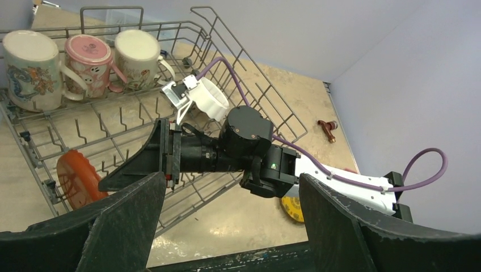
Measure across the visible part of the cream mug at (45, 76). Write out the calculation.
Physical span ~ 15.4 cm
Opposite edges: (40, 33), (50, 109)
Span in the image = sqrt((50 - 40)**2 + (109 - 33)**2) = 77 px
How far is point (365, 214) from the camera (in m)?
0.084
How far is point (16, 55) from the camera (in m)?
0.411
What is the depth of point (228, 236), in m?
0.622
